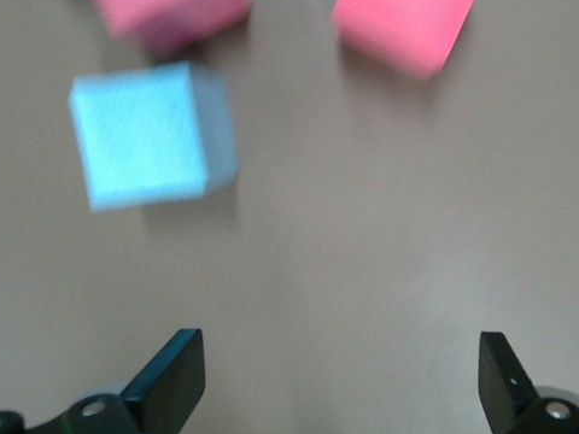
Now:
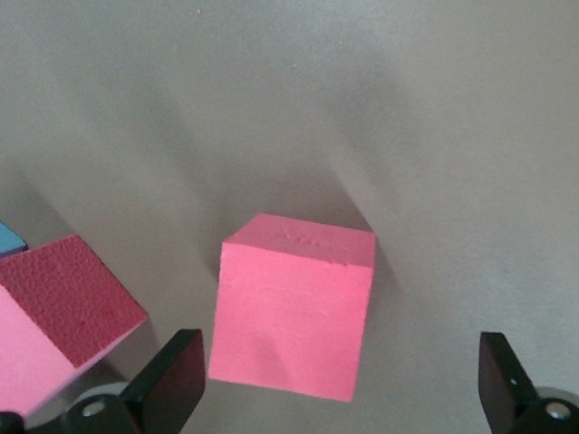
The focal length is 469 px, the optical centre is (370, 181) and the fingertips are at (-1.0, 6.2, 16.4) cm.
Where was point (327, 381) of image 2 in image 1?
[429, 42]
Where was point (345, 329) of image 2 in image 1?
[457, 1]
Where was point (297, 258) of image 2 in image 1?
out of view
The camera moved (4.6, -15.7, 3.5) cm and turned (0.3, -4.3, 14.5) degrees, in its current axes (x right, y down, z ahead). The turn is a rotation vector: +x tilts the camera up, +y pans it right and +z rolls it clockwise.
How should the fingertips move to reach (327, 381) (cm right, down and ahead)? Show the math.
Same point in image 1: (429, 42)
Lens distortion: small
Corrected for the turn = (429, 42) rotated by (-0.3, 4.3, -14.5) degrees = (428, 28)
Disparity in y = 28 − 381 = -353 px
Pixels from centre = 28 − 181 = -153 px
Depth = (focal length × move down − pixels from centre × move ahead) / disparity = (469 × (-15.7) − (-153) × 3.5) / (-353) = (-7363.3 − (-535.5)) / (-353) = -6827.8 / (-353) = 19.3 cm
Right of the camera = (x − centre x) × depth / focal length = (327 − 370) × 19.3 / 469 = -1.8 cm
Down from the camera = (y − centre y) × depth / focal length = (381 − 181) × 19.3 / 469 = 8.2 cm
From the fingertips = (right, down, depth) − fingertips = (-1.8, 8.2, 19.3) − (-1.0, 6.2, 16.4) = (-0.8, 2.0, 2.9) cm
Would the fingertips close on that exact spot? no
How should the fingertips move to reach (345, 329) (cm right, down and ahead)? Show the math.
Same point in image 1: (457, 1)
Lens distortion: small
Corrected for the turn = (457, 1) rotated by (-0.3, 4.3, -14.5) degrees = (445, -19)
Disparity in y = -19 − 329 = -348 px
Pixels from centre = -19 − 181 = -200 px
Depth = (focal length × move down − pixels from centre × move ahead) / disparity = (469 × (-15.7) − (-200) × 3.5) / (-348) = (-7363.3 − (-700)) / (-348) = -6663.3 / (-348) = 19.1 cm
Right of the camera = (x − centre x) × depth / focal length = (345 − 370) × 19.1 / 469 = -1.0 cm
Down from the camera = (y − centre y) × depth / focal length = (329 − 181) × 19.1 / 469 = 6.0 cm
From the fingertips = (right, down, depth) − fingertips = (-1.0, 6.0, 19.1) − (-1.0, 6.2, 16.4) = (0.0, -0.2, 2.7) cm
Would the fingertips close on that exact spot? no
